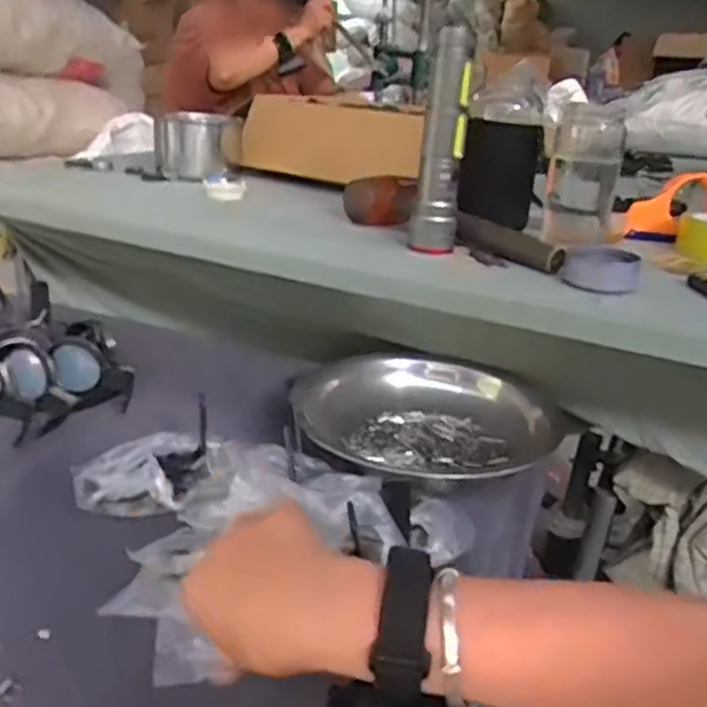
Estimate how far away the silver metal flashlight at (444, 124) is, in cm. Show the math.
Opposite edges: (454, 24), (430, 254)
Real span ≈ 23.6 cm
Span in the image = √((454 − 430)² + (254 − 24)²) = 231 px
Focal length ≈ 740 px
Depth = focal length × real span / span in the image = 740 × 23.6 / 231 = 75.6 cm
